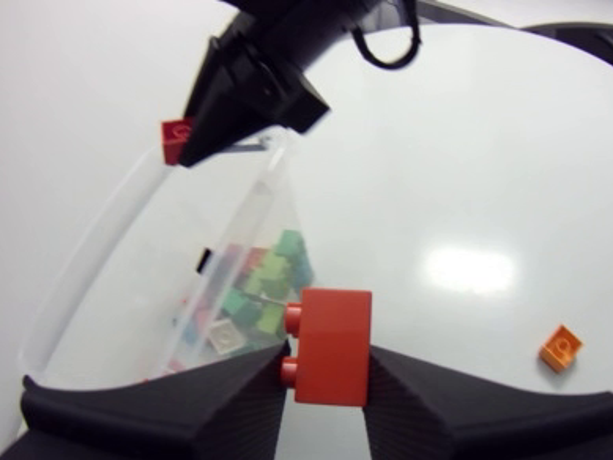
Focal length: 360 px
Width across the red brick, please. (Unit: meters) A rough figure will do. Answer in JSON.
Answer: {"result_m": 0.02}
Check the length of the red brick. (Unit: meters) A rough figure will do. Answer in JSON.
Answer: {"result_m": 0.03}
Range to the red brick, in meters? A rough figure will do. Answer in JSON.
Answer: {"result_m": 0.10}
